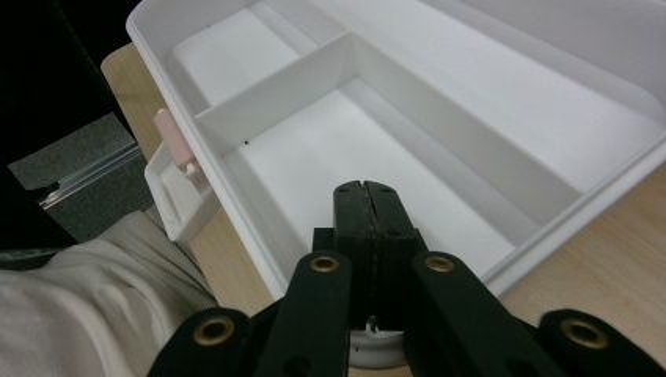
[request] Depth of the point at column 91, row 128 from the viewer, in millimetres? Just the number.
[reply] 1327
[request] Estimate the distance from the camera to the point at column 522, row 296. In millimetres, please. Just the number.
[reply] 192
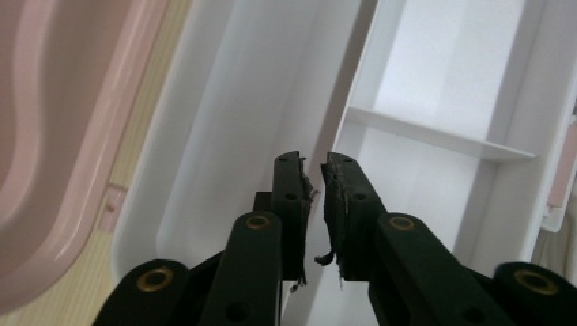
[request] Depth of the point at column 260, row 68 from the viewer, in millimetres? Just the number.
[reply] 156
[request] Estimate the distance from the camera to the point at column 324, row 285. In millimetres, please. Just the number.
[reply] 145
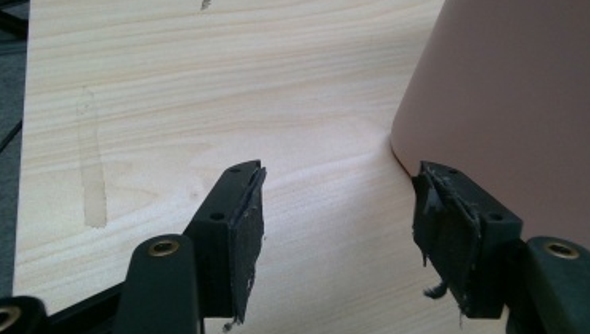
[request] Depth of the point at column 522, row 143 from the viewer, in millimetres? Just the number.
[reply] 118
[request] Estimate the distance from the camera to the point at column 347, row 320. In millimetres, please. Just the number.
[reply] 143
